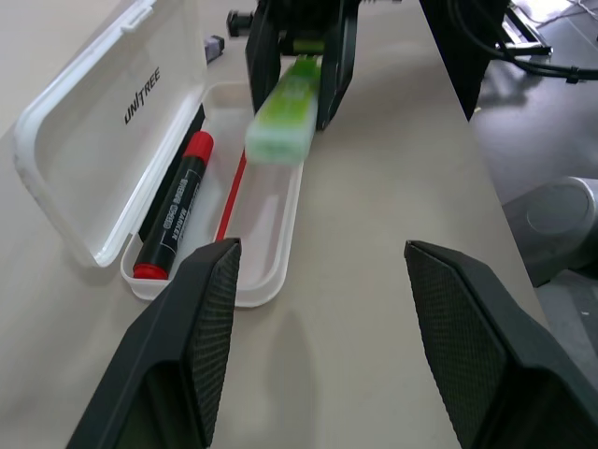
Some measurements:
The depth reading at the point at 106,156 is seven inches.
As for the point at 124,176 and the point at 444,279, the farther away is the point at 124,176.
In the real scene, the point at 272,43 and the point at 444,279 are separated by six inches, point to point.
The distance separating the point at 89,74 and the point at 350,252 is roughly six inches.
